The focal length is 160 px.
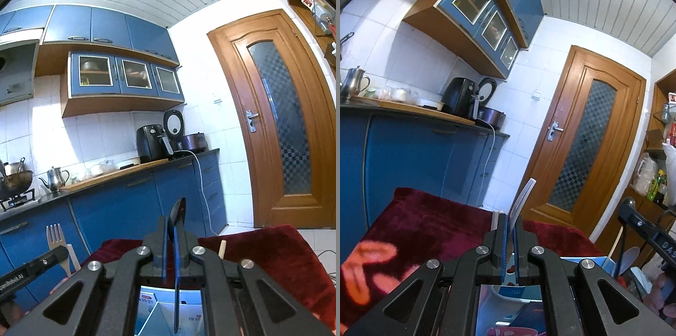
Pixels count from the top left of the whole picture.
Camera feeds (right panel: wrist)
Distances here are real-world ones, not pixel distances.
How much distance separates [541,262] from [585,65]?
168.0cm

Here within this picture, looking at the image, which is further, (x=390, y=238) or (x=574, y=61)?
(x=574, y=61)

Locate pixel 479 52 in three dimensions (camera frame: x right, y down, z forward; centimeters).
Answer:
(-21.1, -83.5, 92.2)

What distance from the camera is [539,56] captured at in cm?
130.3

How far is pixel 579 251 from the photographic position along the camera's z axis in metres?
0.36

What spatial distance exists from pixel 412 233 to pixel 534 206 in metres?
1.33

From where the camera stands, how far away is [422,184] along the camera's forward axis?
661 millimetres

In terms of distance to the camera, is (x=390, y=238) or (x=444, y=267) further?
(x=390, y=238)

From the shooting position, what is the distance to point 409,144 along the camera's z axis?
1.649ft

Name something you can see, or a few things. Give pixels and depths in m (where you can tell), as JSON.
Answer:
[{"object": "white plastic fork", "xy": [522, 198]}, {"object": "dark red patterned cloth", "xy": [432, 222], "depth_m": 0.291}, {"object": "blue utensil box", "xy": [598, 261]}, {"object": "white spoon", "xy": [630, 256], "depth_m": 0.148}]

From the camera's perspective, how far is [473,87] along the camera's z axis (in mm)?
987

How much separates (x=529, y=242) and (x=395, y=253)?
0.23 metres

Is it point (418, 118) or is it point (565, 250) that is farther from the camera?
point (418, 118)

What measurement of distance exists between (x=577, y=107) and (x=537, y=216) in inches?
42.73

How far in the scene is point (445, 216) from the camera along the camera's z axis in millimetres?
329

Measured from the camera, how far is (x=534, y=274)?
6.2cm

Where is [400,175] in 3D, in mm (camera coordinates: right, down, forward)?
(-409, 21, 507)

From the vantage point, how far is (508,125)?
58.09 inches
